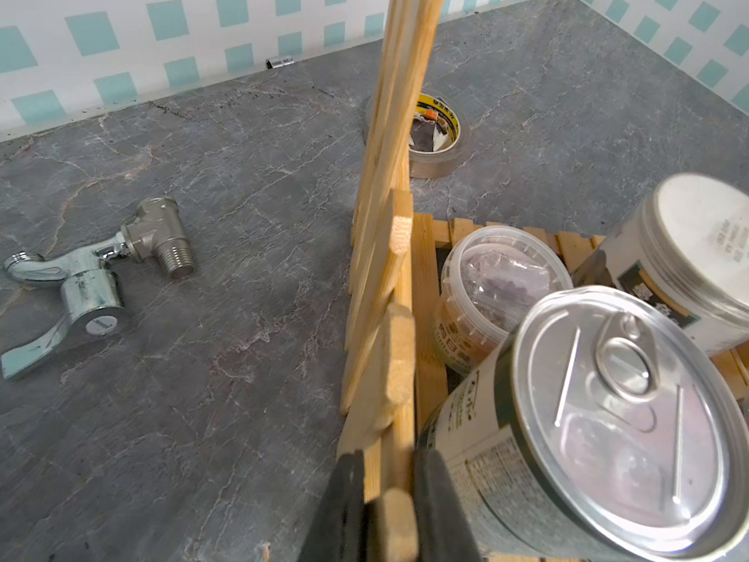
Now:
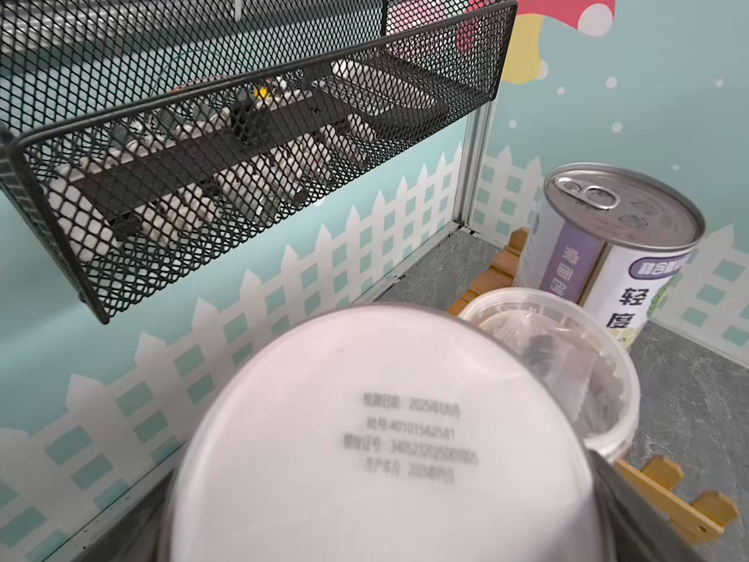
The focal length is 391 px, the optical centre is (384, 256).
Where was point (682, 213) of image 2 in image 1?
out of view
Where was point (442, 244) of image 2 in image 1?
out of view
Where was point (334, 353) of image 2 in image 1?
moved
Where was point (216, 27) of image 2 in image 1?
out of view
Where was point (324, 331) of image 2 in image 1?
moved
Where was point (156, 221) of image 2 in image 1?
out of view
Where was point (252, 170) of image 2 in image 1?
out of view
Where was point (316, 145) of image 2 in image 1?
out of view
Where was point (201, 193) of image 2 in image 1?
out of view
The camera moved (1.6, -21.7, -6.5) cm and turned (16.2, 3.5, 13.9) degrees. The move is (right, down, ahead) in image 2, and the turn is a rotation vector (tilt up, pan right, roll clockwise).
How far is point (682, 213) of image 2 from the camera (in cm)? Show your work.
Same point in image 1: out of view, so can't triangulate
Depth: about 19.2 cm
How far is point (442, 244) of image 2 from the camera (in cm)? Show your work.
Same point in image 1: out of view, so can't triangulate
Depth: about 77.8 cm
